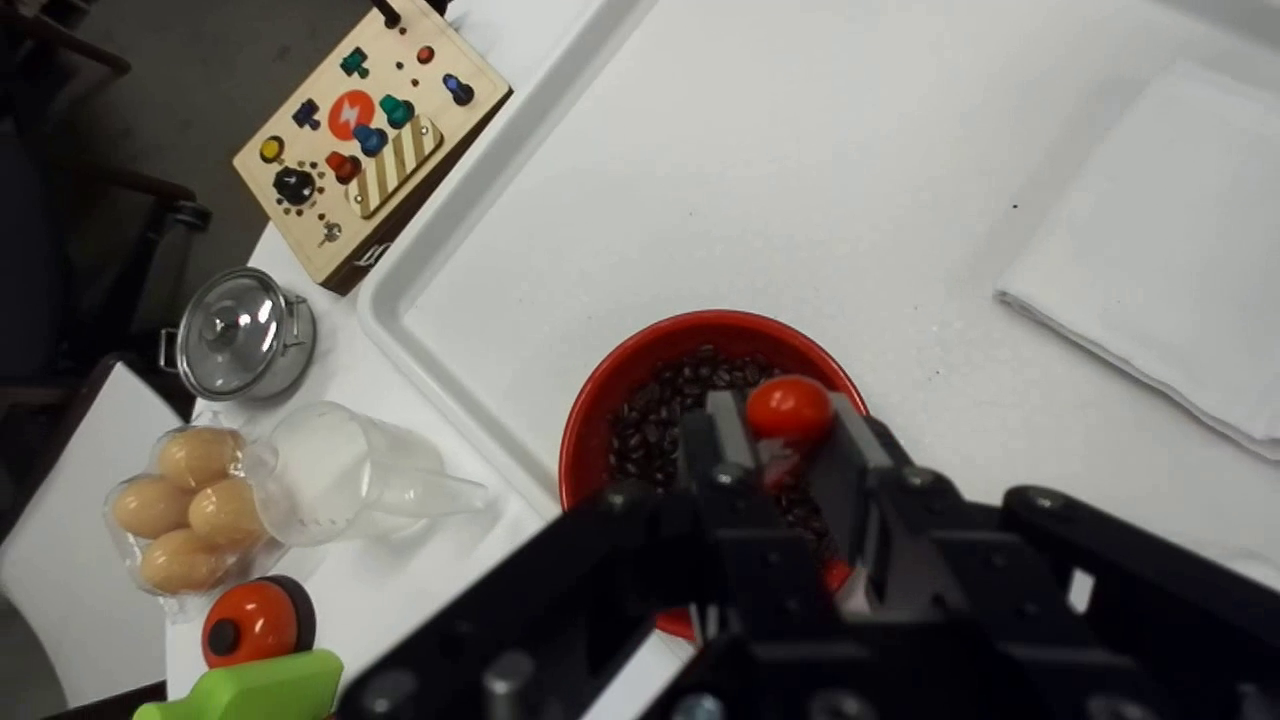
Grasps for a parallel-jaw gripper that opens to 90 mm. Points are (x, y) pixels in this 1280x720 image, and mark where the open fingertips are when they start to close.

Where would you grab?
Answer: [[360, 398], [378, 547]]

